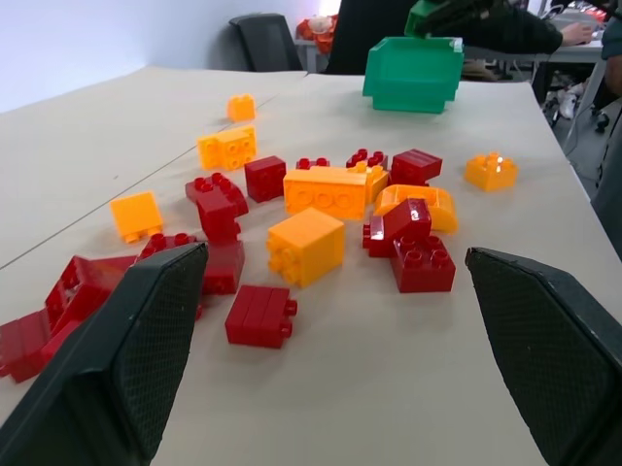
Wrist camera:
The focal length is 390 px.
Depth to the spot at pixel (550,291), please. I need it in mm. approx. 71 millimeters
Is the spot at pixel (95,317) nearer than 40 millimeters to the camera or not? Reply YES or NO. NO
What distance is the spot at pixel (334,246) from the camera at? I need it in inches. approx. 9.7 inches
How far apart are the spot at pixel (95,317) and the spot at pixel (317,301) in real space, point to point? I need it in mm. approx. 172 millimeters
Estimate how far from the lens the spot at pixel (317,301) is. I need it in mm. approx. 229 millimeters
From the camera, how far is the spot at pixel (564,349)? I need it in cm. approx. 6.6 centimeters
